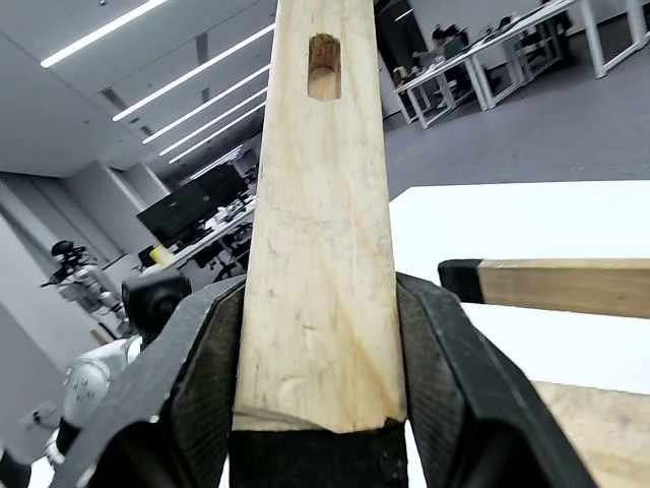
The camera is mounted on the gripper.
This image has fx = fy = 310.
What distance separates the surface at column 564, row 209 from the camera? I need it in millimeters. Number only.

416

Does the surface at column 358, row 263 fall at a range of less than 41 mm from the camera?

no

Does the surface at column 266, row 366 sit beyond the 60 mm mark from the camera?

yes

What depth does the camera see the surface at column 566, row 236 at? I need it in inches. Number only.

14.7

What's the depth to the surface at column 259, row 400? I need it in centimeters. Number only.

7.1

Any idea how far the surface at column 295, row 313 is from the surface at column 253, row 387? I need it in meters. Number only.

0.019

